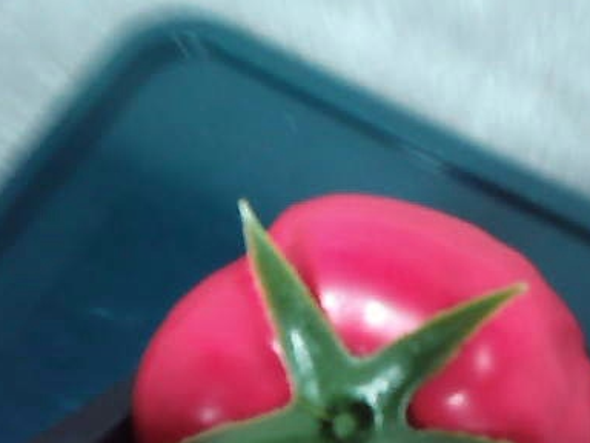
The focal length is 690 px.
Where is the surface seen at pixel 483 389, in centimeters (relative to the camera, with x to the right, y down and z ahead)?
(2.4, 2.1, 8.6)

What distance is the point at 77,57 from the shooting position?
0.23 meters

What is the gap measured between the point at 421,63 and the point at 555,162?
0.05 meters

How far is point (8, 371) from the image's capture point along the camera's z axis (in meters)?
0.20

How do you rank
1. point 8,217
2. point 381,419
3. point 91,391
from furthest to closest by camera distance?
1. point 8,217
2. point 91,391
3. point 381,419

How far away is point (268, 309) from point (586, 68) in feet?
0.53

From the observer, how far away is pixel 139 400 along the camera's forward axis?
103 millimetres

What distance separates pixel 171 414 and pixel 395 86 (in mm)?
143

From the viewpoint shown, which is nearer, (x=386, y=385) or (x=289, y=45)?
(x=386, y=385)

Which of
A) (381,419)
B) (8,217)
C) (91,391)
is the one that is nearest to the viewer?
(381,419)

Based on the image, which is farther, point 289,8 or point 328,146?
point 289,8

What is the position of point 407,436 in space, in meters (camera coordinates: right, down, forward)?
(0.014, 0.026, 0.085)

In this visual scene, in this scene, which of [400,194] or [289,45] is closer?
[400,194]

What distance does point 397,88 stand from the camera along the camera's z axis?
214 millimetres

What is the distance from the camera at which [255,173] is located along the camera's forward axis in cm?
20.7

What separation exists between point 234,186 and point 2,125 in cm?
7.9

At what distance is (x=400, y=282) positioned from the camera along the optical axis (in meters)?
0.09

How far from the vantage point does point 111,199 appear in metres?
0.21

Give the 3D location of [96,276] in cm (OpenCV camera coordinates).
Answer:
(-5.5, 1.5, 20.3)

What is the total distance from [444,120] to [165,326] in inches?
5.02

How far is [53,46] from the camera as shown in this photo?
0.24 meters

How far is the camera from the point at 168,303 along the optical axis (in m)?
0.20
